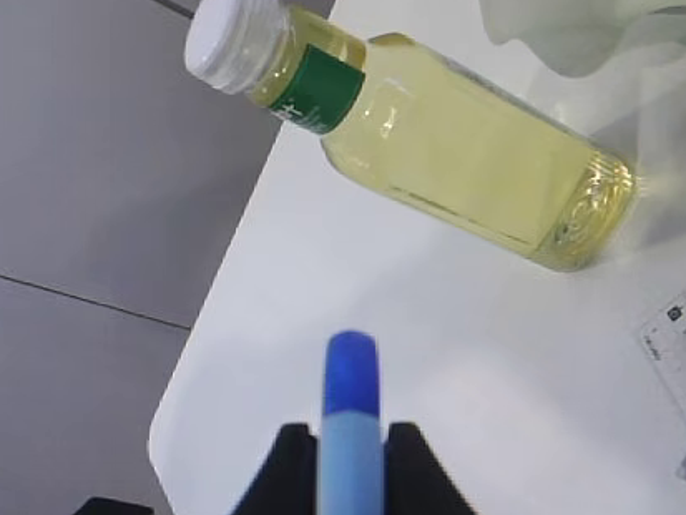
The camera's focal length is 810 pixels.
(1) What's the z-distance of the bottle from the camera in cm?
Solution: 32
(2) What would you say the width of the bottle is in cm?
Solution: 6
(3) What size is the bottle along its longest edge in cm?
Solution: 21
